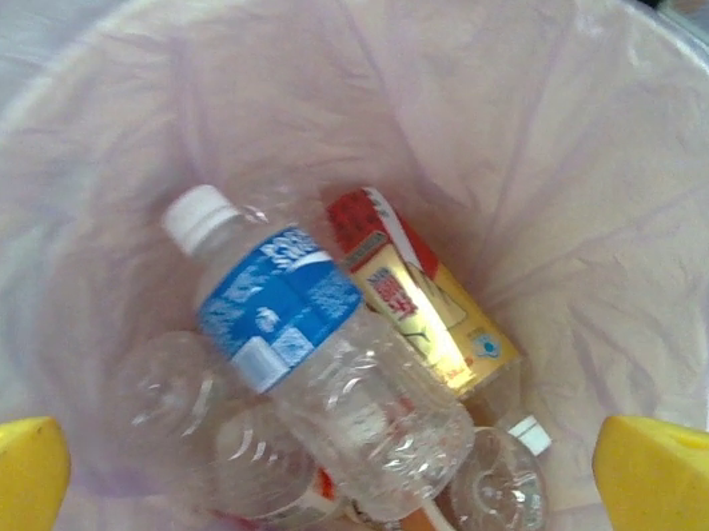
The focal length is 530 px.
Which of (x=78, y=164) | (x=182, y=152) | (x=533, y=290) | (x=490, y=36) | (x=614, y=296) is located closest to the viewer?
(x=78, y=164)

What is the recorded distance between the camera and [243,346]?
0.678ft

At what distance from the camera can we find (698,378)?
0.707 ft

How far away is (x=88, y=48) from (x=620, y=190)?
20.6cm

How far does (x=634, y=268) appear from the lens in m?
0.239

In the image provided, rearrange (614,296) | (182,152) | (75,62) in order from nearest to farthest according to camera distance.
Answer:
1. (75,62)
2. (182,152)
3. (614,296)

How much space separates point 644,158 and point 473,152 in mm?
74

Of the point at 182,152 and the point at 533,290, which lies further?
the point at 533,290

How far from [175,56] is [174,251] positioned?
0.096m

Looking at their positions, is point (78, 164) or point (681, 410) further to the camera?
point (681, 410)

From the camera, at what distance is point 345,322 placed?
0.689ft

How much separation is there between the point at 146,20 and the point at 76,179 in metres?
0.059

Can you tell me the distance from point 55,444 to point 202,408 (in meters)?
0.144

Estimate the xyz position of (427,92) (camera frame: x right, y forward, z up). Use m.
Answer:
(0.032, 0.227, 0.075)

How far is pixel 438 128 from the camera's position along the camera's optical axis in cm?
24.7

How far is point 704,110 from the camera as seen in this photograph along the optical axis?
0.587 ft

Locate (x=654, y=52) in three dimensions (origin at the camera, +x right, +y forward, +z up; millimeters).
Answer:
(99, 174, 70)

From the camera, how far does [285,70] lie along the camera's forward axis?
8.22 inches

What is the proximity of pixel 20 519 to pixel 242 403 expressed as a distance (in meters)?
0.155

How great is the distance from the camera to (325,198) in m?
0.308

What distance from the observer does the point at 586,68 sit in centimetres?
18.7

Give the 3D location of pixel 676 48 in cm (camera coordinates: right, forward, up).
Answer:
(10.4, 17.2, 7.0)

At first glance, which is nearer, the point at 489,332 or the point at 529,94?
the point at 529,94
